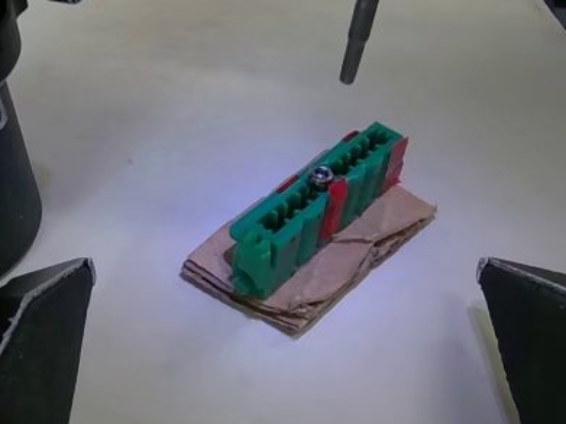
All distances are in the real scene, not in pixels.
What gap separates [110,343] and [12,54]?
52mm

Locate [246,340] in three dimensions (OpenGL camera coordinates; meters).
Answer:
(-0.007, -0.024, -0.104)

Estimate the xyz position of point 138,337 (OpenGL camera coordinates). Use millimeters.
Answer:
(-27, -23, -102)

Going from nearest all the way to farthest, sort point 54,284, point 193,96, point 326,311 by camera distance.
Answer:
point 54,284 → point 326,311 → point 193,96

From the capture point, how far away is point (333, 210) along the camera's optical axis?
112 millimetres

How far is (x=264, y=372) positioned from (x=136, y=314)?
27 mm

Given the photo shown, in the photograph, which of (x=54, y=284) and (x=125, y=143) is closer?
(x=54, y=284)

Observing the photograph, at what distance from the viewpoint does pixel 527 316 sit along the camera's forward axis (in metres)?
0.087

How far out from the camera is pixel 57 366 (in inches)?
3.08

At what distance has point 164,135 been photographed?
0.144m

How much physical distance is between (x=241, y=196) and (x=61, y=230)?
0.040 m

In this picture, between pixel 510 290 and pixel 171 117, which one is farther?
pixel 171 117

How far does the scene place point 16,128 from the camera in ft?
0.343

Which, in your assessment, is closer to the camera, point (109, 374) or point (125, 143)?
point (109, 374)

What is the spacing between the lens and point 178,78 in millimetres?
163

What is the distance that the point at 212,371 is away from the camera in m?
0.098

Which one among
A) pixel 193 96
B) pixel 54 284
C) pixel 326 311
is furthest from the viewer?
pixel 193 96

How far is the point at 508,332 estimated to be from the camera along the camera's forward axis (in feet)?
0.299

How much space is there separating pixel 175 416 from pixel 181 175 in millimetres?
60

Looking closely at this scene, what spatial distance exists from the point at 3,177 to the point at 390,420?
0.079 meters

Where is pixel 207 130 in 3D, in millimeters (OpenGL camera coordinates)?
(-19, 21, -147)

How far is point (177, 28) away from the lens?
185mm

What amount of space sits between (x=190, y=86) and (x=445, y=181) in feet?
0.242
